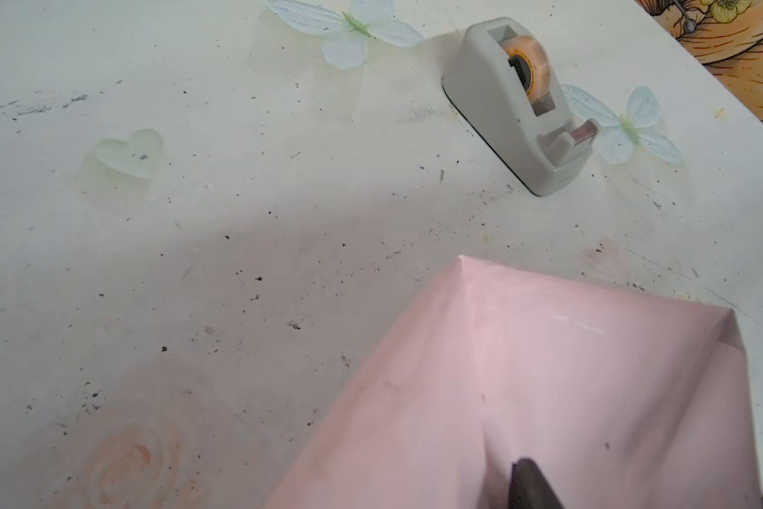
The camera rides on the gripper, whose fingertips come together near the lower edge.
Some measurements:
Sideways, where's the pale tape dispenser compared to the fingertips?
0.052 m to the right.
Along the approach direction, how far must the gripper still advance to reach the pale tape dispenser?
Looks like 0.253 m.
Tool frame: the pale tape dispenser's up/down offset from the tool axis?
0.031 m up.
